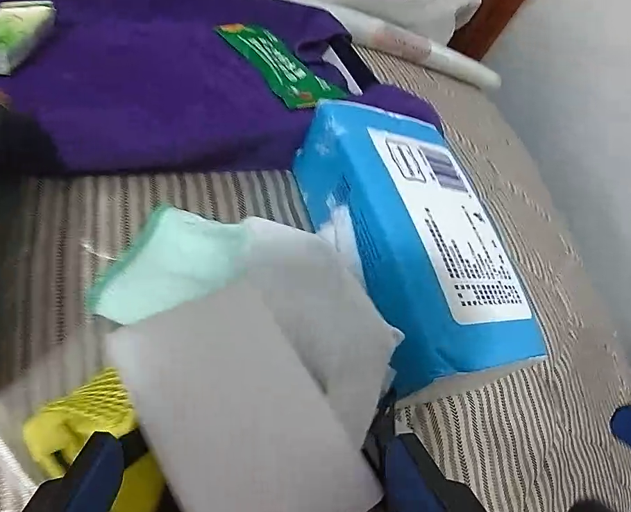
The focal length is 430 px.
Which is further off, point (171, 508) or point (487, 254)?
Answer: point (487, 254)
Taking point (172, 325) as the reference, how far behind it is point (558, 356) in depth (cm)?
Answer: 18.1
Guess how far point (224, 90) is from the lens. Answer in cm.
Answer: 28.2
Tell me if point (480, 497) is beyond 40 cm from the camera. (yes/no)
Answer: no
